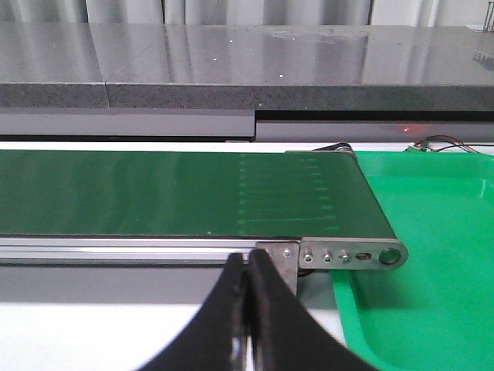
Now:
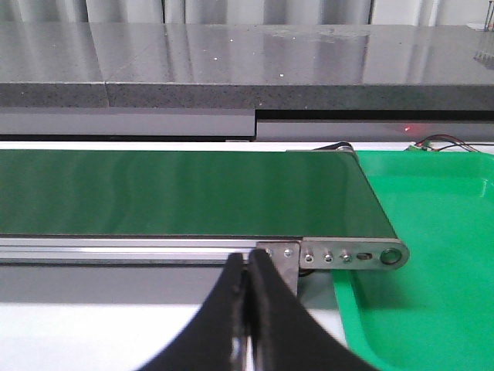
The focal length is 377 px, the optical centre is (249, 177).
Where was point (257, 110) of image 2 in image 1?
[257, 111]
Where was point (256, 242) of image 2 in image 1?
[256, 242]
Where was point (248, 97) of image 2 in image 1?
[247, 98]
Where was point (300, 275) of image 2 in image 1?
[299, 275]
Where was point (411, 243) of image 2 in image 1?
[409, 243]
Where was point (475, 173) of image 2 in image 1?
[474, 174]
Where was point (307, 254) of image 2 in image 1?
[306, 254]
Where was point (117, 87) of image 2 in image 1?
[117, 88]
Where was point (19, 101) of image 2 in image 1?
[19, 102]
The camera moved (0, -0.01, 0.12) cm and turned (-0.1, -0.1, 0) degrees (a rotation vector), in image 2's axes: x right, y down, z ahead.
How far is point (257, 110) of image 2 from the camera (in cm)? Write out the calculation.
Match in image 1: (257, 111)
Lens distortion: small
Corrected for the turn = (257, 111) rotated by (0.1, 0.1, 0) degrees = (258, 110)
Shift in x = 258 − 257 = 1 px, too small to triangulate
Estimated depth ≈ 59.6 cm
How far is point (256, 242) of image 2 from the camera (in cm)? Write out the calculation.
Match in image 1: (256, 242)
Lens distortion: small
Corrected for the turn = (256, 242) rotated by (0.1, 0.1, 0) degrees = (257, 241)
Shift in x = 257 − 256 = 1 px, too small to triangulate
Estimated depth ≈ 28.9 cm
